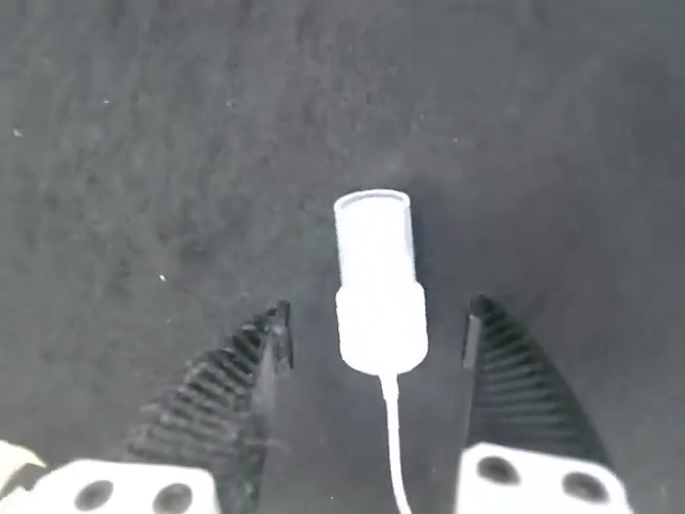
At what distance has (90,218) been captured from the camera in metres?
0.122

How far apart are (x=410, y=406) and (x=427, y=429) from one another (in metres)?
0.011

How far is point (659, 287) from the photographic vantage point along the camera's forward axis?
0.127m

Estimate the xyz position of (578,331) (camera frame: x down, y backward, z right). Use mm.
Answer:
(22, -134, 67)

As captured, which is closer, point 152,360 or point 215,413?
point 215,413

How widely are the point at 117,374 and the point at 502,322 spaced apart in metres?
0.110

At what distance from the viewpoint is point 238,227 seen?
0.123m

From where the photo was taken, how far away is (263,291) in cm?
13.1

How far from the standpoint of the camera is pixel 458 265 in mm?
126

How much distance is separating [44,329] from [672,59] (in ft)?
0.558

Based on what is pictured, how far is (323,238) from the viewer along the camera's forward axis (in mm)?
123

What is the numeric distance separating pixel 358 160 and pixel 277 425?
0.088 meters

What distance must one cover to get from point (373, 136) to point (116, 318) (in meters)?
0.086

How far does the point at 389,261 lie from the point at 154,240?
6.0cm

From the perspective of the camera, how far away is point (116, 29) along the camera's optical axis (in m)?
0.103

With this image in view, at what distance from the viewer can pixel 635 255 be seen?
123mm

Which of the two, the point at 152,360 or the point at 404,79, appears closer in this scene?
the point at 404,79

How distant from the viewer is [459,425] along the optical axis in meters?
0.150

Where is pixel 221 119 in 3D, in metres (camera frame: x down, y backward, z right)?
(-0.030, -0.111, -0.026)

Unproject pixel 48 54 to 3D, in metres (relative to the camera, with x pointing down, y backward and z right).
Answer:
(-0.043, -0.105, -0.062)
